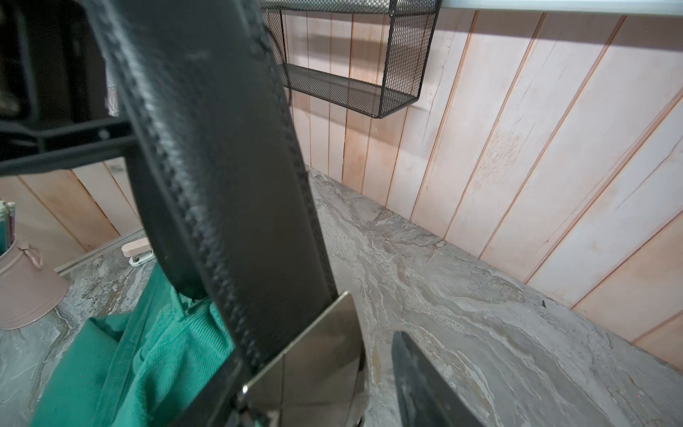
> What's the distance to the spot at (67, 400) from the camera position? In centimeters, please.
Approximately 28.9 centimeters.
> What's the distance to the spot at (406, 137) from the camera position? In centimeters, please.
Approximately 47.3 centimeters.
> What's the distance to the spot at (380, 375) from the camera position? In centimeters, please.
Approximately 32.5 centimeters.
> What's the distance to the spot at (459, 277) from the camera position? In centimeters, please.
Approximately 43.3 centimeters.
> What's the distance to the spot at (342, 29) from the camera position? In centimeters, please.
Approximately 45.8 centimeters.
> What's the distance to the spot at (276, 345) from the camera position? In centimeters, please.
Approximately 6.7 centimeters.
